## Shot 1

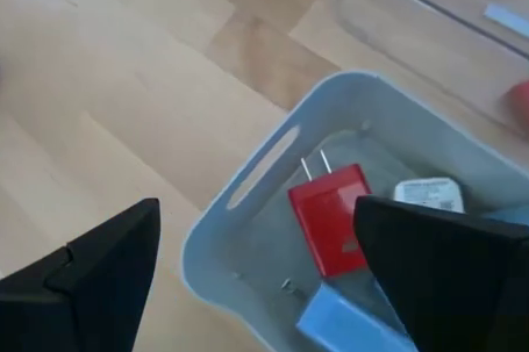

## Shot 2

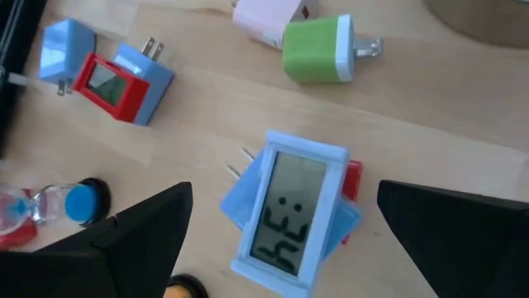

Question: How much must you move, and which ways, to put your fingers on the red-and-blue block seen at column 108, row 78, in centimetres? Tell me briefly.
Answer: Looks like 13.2 cm to the left, 3.4 cm up and 11.7 cm forward.

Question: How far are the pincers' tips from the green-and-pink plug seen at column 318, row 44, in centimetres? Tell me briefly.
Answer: The green-and-pink plug seen at column 318, row 44 is 9.0 cm away.

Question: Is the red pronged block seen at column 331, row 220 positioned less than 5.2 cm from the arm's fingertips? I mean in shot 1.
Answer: no

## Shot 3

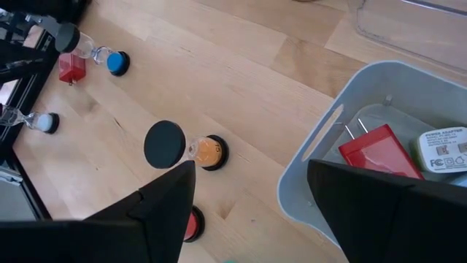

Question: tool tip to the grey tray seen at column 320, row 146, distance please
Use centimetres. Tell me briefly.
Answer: Close to 13.1 cm.

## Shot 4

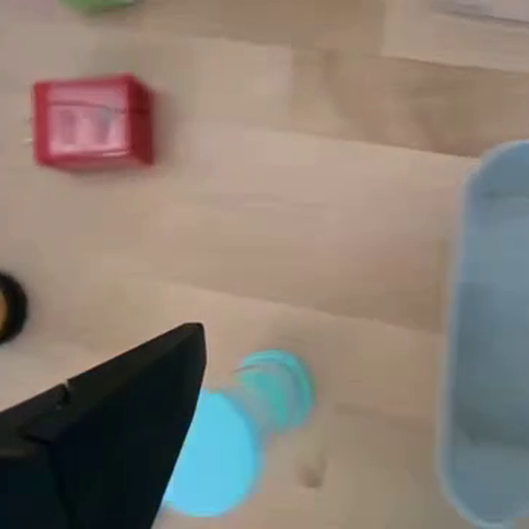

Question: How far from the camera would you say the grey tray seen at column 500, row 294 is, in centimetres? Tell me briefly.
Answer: Close to 24.2 cm.

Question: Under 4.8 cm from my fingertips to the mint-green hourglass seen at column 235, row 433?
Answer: no

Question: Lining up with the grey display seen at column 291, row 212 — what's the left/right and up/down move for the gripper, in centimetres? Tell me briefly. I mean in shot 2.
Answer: That's 0.1 cm to the right and 0.8 cm down.

